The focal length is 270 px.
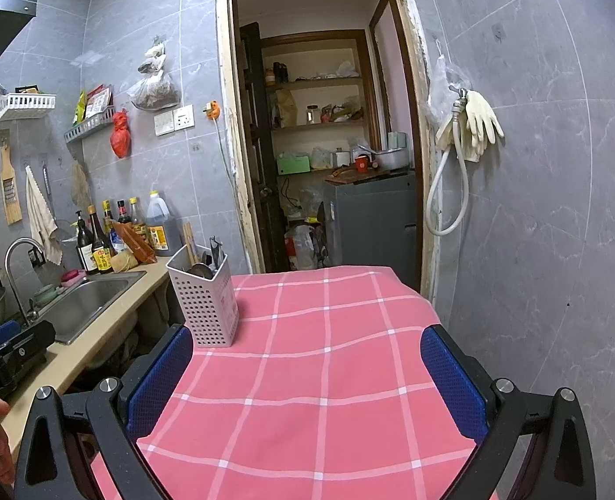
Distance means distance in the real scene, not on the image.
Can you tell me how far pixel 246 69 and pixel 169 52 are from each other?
0.832 meters

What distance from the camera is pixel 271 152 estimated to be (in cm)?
176.1

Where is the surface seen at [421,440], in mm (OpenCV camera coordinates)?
(125, 208, 223)

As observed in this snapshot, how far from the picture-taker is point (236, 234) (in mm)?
997

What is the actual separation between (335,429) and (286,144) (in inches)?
85.49

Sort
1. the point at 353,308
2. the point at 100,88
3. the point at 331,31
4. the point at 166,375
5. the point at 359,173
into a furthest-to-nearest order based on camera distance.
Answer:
the point at 331,31 → the point at 359,173 → the point at 100,88 → the point at 353,308 → the point at 166,375

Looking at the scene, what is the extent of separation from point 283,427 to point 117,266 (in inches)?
33.94

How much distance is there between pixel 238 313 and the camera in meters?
0.539

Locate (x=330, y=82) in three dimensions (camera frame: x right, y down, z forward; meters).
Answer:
(0.195, -1.368, 1.911)

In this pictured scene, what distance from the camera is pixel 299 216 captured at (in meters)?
2.256

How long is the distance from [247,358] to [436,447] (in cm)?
31.6

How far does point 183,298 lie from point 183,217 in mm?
664

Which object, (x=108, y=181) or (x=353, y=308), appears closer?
(x=353, y=308)

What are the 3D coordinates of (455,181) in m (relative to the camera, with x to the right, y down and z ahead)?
(0.544, -0.250, 0.866)

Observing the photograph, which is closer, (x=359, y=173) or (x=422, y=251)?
(x=422, y=251)

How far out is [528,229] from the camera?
54.0 cm

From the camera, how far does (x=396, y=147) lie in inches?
59.00

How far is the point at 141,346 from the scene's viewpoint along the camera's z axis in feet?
3.057

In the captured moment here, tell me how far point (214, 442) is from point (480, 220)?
3.120ft

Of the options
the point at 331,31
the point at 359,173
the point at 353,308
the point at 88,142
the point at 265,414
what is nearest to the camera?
the point at 265,414

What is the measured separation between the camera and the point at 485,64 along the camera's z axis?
530 mm

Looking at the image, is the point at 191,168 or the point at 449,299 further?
the point at 449,299

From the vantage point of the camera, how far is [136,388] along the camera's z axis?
2.43 inches
